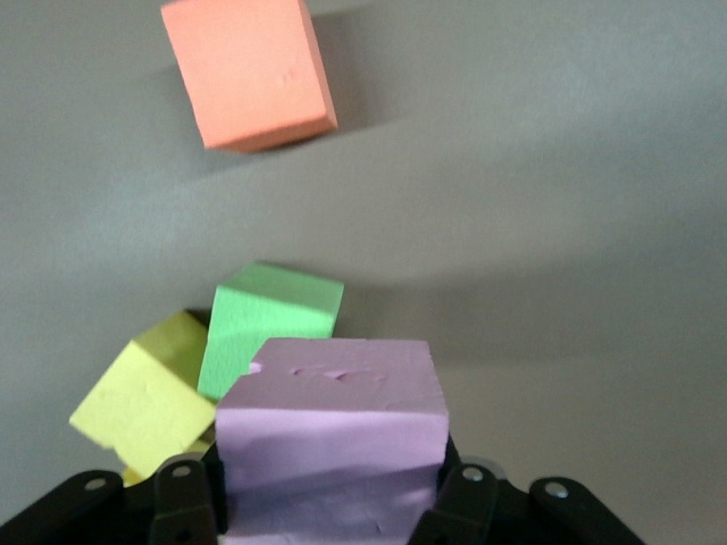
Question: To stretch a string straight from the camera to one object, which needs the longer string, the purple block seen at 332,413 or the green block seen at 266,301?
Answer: the green block

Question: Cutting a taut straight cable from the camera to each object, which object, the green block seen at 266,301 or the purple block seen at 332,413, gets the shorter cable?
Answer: the purple block

